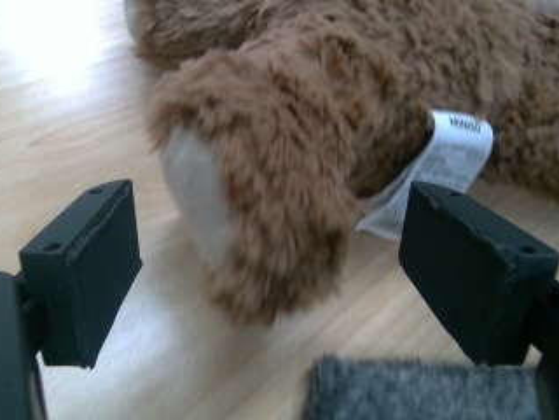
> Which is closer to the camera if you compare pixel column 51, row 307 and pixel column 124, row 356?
Pixel column 51, row 307, I think.
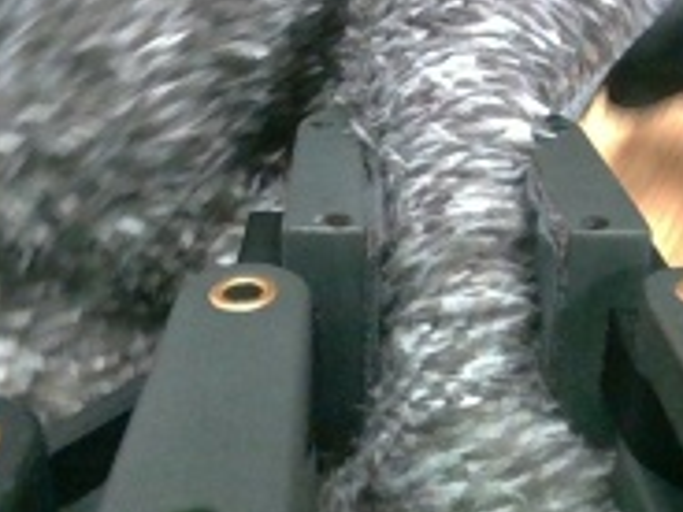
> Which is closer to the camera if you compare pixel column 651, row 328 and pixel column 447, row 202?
Pixel column 651, row 328, I think.
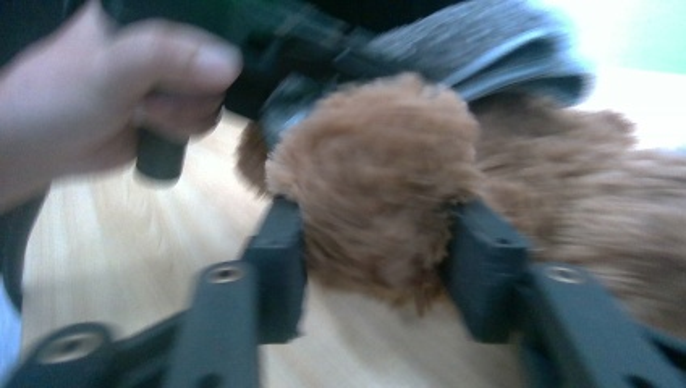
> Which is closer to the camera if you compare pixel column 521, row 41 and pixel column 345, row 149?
Pixel column 345, row 149, I think.
